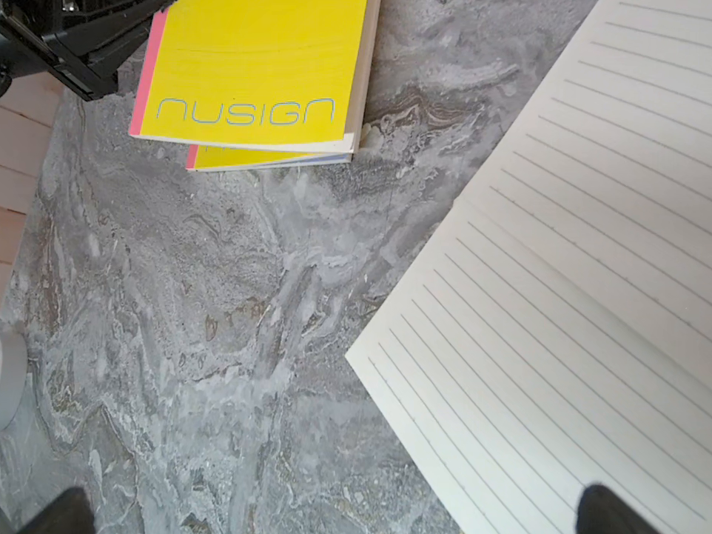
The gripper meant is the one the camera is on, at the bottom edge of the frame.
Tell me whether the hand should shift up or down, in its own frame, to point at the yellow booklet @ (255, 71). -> It's up.
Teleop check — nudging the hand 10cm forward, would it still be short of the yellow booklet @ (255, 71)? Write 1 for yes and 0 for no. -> 1
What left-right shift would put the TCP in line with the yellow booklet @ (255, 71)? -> 5.1cm left, roughly.
